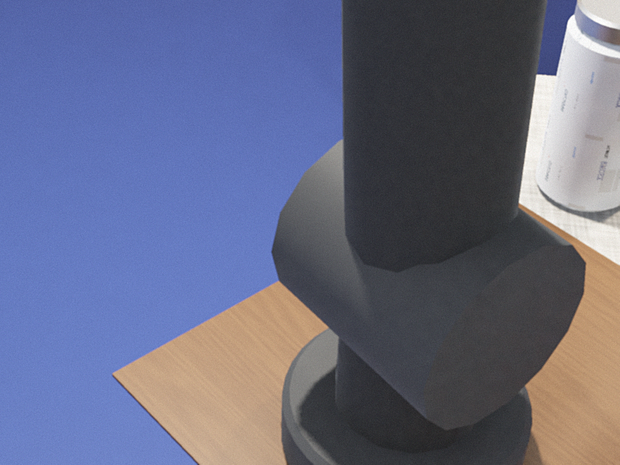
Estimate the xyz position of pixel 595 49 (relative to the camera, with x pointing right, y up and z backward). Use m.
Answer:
(0.183, 0.117, -0.668)

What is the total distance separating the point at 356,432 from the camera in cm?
53.7

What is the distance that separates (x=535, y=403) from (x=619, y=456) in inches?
2.16

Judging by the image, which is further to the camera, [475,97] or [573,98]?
[573,98]

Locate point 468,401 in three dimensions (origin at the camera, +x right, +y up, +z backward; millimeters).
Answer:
(73, -78, -479)

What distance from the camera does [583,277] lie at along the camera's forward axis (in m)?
0.48

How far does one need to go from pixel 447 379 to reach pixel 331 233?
84 millimetres

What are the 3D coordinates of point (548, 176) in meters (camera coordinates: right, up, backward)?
(0.170, 0.040, -0.745)

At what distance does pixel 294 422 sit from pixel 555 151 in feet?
0.99

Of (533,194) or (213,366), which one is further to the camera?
(533,194)

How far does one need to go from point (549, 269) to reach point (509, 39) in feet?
0.40

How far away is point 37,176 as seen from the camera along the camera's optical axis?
1.76 m

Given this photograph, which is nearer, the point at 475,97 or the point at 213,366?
the point at 475,97

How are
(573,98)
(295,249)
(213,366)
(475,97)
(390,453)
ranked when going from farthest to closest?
(573,98) → (213,366) → (390,453) → (295,249) → (475,97)

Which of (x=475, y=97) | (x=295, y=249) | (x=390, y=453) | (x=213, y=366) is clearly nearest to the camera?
(x=475, y=97)

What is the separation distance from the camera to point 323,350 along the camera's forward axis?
0.58m

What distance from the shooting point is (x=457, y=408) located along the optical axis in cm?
47.6

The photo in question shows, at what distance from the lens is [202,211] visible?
5.603ft

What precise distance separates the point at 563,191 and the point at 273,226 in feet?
3.20

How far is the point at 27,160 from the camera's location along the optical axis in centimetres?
179.8

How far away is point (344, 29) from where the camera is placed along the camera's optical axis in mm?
399

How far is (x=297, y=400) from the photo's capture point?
55.3 centimetres

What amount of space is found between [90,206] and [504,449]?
1.27 meters
